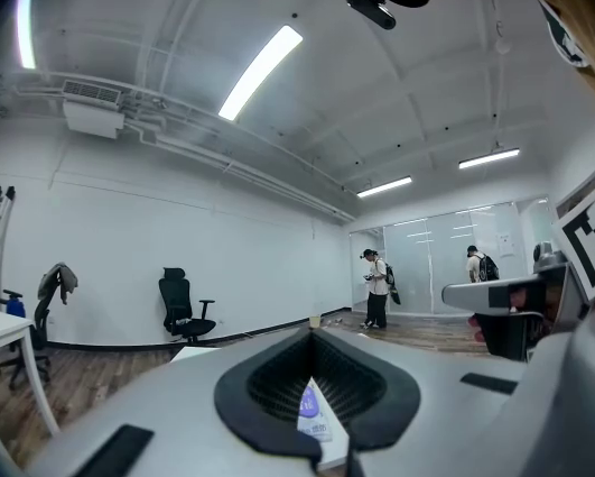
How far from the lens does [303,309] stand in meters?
3.584

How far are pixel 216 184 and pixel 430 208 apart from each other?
181.74 inches

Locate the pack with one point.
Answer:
(314, 413)

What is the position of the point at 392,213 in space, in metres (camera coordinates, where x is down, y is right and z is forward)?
(-0.679, 2.504, 4.054)

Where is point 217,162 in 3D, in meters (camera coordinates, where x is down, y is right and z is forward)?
(-1.132, -1.181, 2.298)

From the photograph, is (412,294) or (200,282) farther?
(412,294)

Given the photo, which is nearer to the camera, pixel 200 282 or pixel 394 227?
pixel 200 282

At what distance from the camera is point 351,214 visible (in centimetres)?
481.8

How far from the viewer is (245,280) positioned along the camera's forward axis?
2.798m

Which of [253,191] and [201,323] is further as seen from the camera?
[253,191]

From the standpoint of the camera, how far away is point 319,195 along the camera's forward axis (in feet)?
13.827

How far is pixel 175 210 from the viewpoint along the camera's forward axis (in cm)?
218.5

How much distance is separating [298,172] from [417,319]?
4356 mm

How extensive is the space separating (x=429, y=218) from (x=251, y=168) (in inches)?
157.75

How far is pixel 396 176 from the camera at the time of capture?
3926mm

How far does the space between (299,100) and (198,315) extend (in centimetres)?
360.8

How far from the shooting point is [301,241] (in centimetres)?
387.8

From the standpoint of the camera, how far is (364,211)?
4.672 metres
